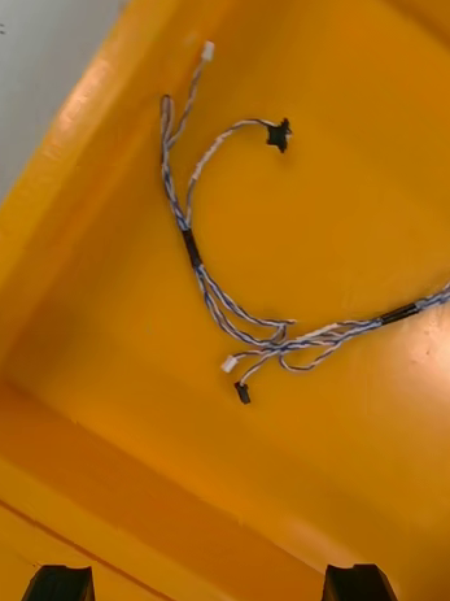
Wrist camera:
Find the depth of the spot at (348, 416). Give it in cm. Answer in a sentence.
=> The camera is 27.5 centimeters from the spot at (348, 416).
Guess how far the spot at (444, 367) is from the lens. Give it in cm. Tell me briefly.
=> 27.8 centimeters, roughly.
Looking at this photo, what's the depth of the spot at (148, 518), in cm? Answer in a sentence.
=> That's 22.8 centimeters.
camera to the spot at (46, 221) distance pls
Give it in cm. Tell me briefly.
=> Roughly 19.8 centimeters from the viewpoint.
